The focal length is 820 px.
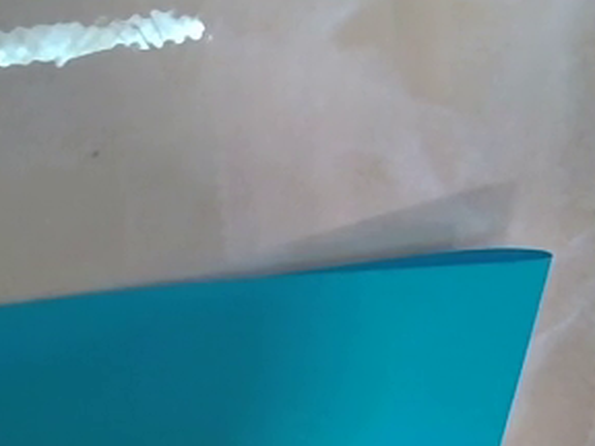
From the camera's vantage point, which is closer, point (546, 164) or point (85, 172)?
point (85, 172)

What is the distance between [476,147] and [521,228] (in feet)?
0.054

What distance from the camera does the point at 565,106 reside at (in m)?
0.109

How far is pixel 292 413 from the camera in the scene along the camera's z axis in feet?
0.284

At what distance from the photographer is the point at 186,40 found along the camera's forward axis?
7.0 centimetres

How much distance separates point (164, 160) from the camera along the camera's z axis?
0.071 m

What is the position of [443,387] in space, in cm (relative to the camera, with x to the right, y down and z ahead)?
(1.8, 2.1, 10.2)

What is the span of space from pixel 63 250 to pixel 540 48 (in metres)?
0.064

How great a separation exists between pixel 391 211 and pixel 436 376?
0.075ft

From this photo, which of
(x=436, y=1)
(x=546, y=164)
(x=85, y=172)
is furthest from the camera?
(x=546, y=164)

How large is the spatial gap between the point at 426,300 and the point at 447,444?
23 mm

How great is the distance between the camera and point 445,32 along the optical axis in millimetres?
91

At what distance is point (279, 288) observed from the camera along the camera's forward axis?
81 mm

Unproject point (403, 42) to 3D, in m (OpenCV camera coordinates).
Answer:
(0.011, -0.018, 0.087)

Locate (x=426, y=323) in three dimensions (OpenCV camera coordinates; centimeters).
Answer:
(1.5, 1.2, 9.7)

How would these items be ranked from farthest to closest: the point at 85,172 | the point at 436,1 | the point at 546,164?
the point at 546,164 > the point at 436,1 > the point at 85,172

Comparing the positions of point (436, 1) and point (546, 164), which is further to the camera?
point (546, 164)

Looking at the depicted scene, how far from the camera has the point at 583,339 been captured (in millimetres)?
129

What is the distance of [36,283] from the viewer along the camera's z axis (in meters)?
0.065

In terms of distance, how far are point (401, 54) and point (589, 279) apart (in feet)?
0.182

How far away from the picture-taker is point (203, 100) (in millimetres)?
72
